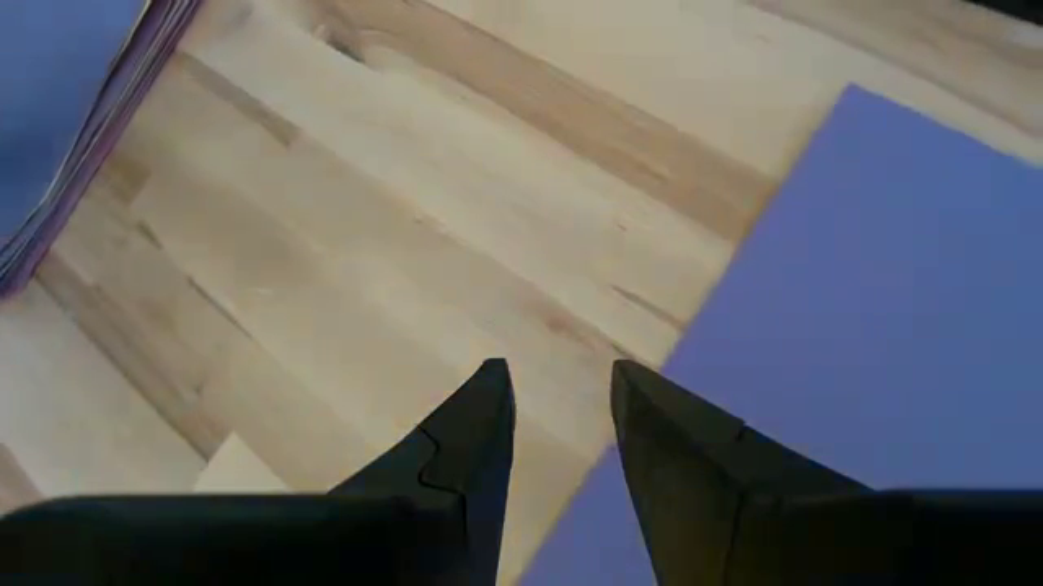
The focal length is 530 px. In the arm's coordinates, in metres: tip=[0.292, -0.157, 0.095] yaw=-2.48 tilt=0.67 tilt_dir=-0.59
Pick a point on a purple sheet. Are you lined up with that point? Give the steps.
Purple sheet: pixel (882, 293)
Where the gripper would land if lowered straight down: (610, 410)
Error right in the image ≈ 0.098 m
Error up in the image ≈ 0.040 m
Image right, in the arm's axes = (cos(yaw), sin(yaw)) = (cos(-2.48), sin(-2.48)) = (-0.789, -0.614)
Image up, in the arm's axes = (-sin(yaw), cos(yaw)) = (0.614, -0.789)
Move = error right × image right + error up × image up = 0.098 × (-0.789, -0.614) + 0.040 × (0.614, -0.789) = (-0.053, -0.092) m
Target = tip + move = (0.292, -0.157) + (-0.053, -0.092) = (0.239, -0.249) m
Length of the move = √((-0.053)² + (-0.092)²) = 0.106 m
Lined up (within 0.02 m)? 0.106 ≥ 0.02, so no
